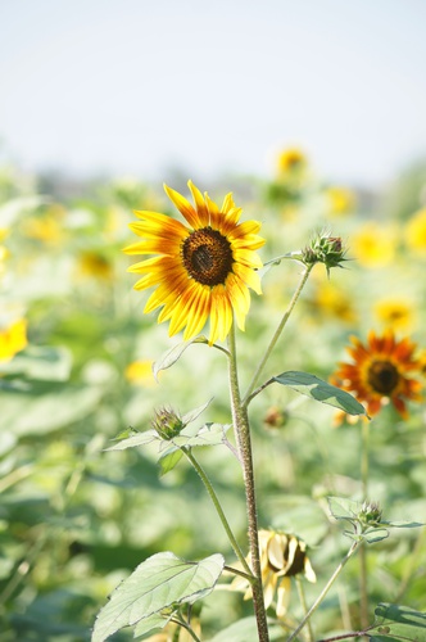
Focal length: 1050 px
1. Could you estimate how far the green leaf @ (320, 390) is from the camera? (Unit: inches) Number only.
30.2
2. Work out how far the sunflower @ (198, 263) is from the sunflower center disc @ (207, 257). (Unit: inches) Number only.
0.4
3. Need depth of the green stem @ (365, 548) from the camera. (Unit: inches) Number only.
41.3
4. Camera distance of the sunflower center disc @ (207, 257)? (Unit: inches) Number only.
33.4
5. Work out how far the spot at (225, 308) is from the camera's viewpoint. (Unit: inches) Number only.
32.5
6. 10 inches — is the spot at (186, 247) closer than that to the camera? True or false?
false
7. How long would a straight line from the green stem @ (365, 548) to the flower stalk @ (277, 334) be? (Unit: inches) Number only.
14.4
